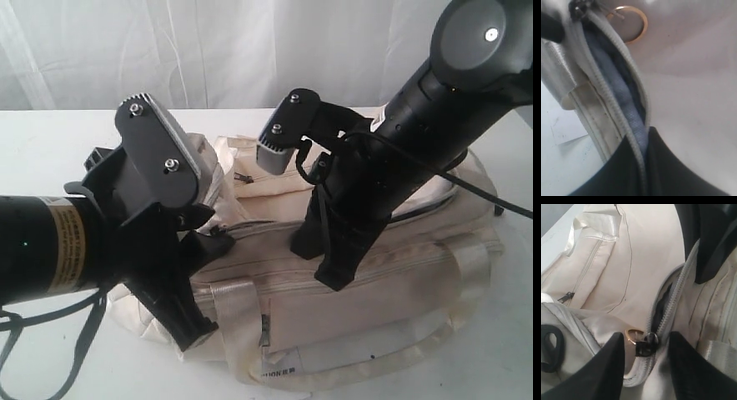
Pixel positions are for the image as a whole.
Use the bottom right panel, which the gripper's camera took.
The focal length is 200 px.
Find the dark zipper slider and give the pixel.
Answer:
[646,344]

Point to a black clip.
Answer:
(548,347)

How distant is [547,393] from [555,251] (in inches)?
20.50

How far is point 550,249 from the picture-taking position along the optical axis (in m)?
0.54

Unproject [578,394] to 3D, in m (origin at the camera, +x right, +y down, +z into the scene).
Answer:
(-0.019, 0.029, 0.067)

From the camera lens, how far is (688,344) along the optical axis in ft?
0.33

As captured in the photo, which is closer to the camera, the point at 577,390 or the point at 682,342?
the point at 577,390

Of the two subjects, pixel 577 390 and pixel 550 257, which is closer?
pixel 577 390

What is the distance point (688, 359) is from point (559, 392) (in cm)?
5.4

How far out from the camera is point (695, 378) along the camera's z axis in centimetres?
8.2

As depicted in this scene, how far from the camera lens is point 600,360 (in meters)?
0.09

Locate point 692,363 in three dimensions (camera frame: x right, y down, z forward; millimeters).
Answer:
(23, 27, 88)

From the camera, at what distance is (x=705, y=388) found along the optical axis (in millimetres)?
74

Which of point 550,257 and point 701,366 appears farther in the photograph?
point 550,257

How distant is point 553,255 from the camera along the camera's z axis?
518 millimetres

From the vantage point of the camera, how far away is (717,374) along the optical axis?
7.5 centimetres

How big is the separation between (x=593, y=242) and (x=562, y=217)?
244 millimetres

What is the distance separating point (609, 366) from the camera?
3.65 inches

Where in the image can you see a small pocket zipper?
(566,297)

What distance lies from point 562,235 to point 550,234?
4.9 centimetres
